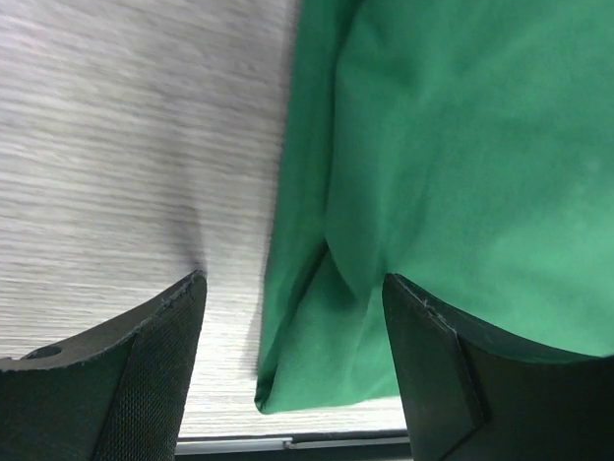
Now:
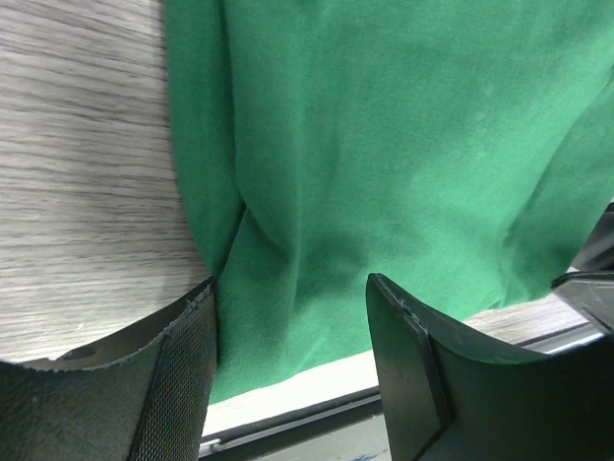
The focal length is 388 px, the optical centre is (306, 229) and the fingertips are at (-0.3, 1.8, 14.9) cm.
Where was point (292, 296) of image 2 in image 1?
[361, 329]
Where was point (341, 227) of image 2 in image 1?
[420, 278]
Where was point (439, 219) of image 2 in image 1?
[526, 281]
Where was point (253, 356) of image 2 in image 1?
[319, 373]
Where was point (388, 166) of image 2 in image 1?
[473, 229]
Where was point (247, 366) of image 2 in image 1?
[314, 381]
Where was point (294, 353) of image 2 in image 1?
[362, 379]
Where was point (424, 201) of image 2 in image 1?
[510, 262]
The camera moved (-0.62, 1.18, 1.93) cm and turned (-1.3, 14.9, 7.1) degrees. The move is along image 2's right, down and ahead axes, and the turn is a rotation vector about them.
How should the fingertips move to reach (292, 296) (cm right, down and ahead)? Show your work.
Match in image 1: (361, 329)
Lens distortion: small
Without the rotation = (361, 329) rotated by (1.3, -14.9, -7.1) degrees = (271, 318)
Parallax in y = 318 - 296 = 22 px
Pixels from centre = 318 - 229 = 89 px
Depth = (focal length * move down - pixels from centre * move ahead) / parallax = (388 * 1.18 - 89 * 1.93) / 22 = (457.84 - 171.77) / 22 = 286.07 / 22 = 13.0 cm
Right of the camera = (x - centre x) * depth / focal length = (292 - 306) * 13.0 / 388 = -0.5 cm
Down from the camera = (y - centre y) * depth / focal length = (296 - 229) * 13.0 / 388 = 2.2 cm
Offset = (right, down, depth) - fingertips = (-0.5, 2.2, 13.0) - (-0.3, 1.8, 14.9) = (-0.2, 0.4, -1.9) cm
If I closed now, would that point be between the fingertips? maybe
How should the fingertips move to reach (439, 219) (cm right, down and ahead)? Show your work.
Match in image 1: (526, 281)
Lens distortion: small, but the shift is too small to rely on once the turn is undone
Depth by eye ≈ 16.7 cm
Right of the camera = (x - centre x) * depth / focal length = (439 - 306) * 16.7 / 388 = 5.7 cm
Down from the camera = (y - centre y) * depth / focal length = (219 - 229) * 16.7 / 388 = -0.4 cm
Offset = (right, down, depth) - fingertips = (5.7, -0.4, 16.7) - (-0.3, 1.8, 14.9) = (6.0, -2.2, 1.8) cm
If I closed now, would that point be between the fingertips? no
